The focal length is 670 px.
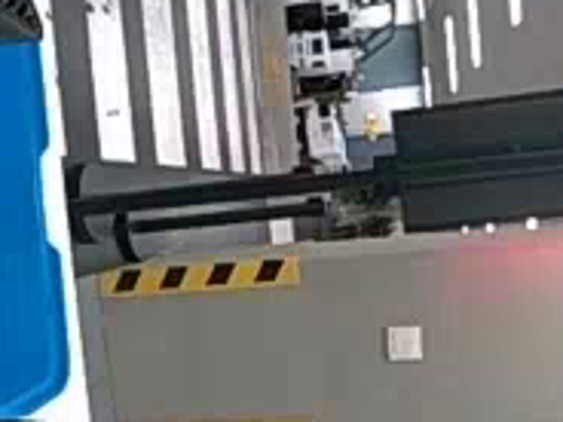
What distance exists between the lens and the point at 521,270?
7.999ft

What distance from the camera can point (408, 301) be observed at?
98.23 inches

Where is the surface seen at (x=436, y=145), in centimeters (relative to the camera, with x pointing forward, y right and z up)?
(177.0, 41.1, 17.5)

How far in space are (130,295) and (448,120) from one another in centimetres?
146.1

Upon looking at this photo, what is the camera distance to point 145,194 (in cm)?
182.5

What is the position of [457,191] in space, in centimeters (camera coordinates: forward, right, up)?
(178.0, 47.1, 5.3)

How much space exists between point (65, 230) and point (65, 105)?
6.255 ft

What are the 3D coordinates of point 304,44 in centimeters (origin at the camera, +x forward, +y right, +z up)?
(936.5, 32.2, 233.8)

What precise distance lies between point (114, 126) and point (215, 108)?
6.580 feet

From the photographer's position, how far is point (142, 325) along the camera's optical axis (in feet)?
8.631

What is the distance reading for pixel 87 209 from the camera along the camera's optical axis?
6.055 feet

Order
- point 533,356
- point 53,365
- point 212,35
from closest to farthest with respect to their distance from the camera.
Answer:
1. point 53,365
2. point 533,356
3. point 212,35

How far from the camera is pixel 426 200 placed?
1804 mm

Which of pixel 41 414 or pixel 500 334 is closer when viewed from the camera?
pixel 41 414

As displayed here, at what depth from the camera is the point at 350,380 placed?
2526 mm

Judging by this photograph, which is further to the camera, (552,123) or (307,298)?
(307,298)

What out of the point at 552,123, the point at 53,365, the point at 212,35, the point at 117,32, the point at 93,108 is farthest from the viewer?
the point at 212,35

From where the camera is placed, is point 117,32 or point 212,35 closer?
point 117,32

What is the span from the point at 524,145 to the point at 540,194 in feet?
0.484

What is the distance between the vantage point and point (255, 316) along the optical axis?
8.434ft

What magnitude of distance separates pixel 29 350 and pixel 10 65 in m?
0.236

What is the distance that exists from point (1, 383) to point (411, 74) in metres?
9.733

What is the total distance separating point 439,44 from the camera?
30.229ft
